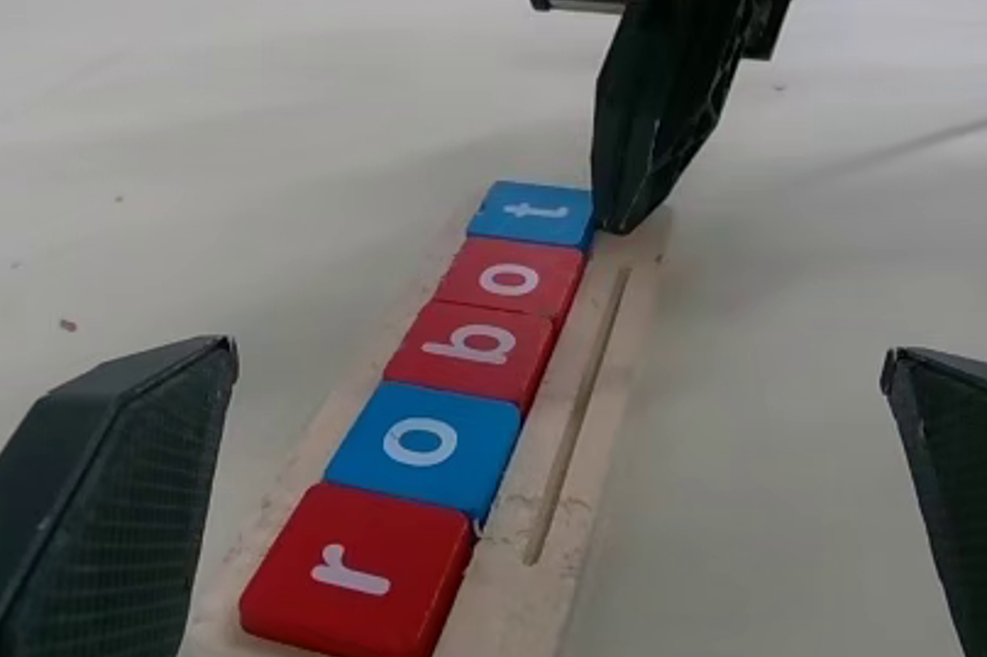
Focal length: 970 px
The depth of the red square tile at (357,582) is 0.162 m.
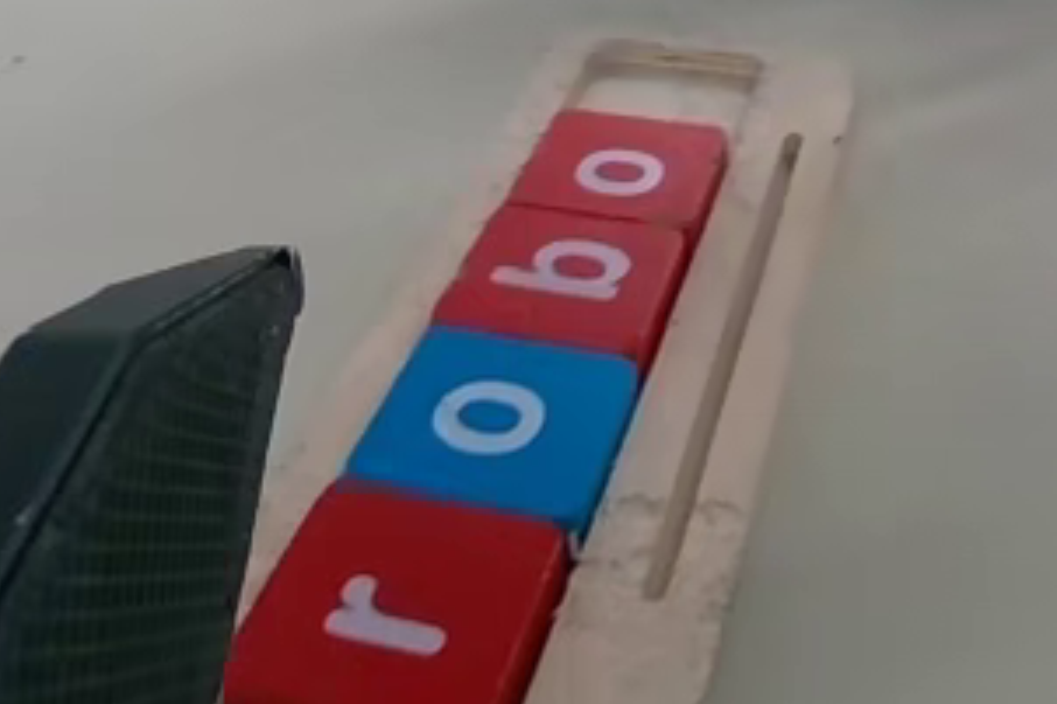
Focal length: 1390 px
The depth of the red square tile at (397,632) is 0.160 m.
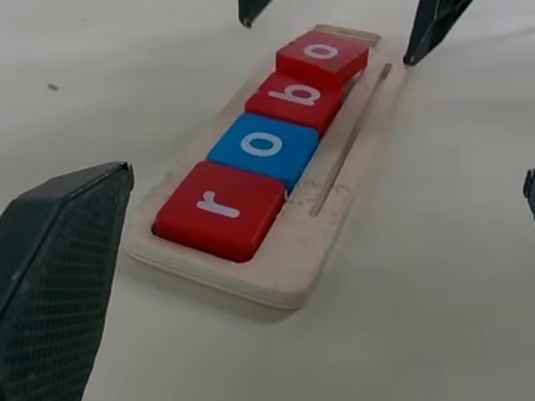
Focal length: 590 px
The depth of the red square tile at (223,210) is 0.182 m.
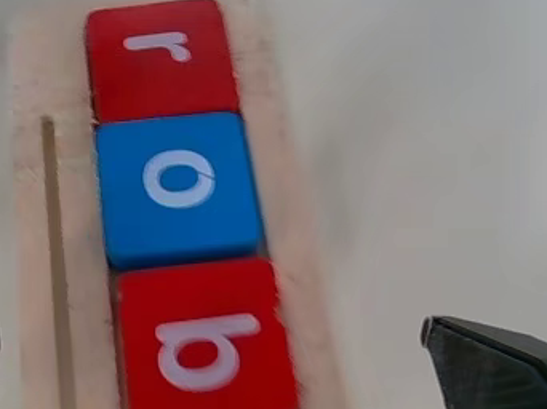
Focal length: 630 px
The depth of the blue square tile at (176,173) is 0.129 m.
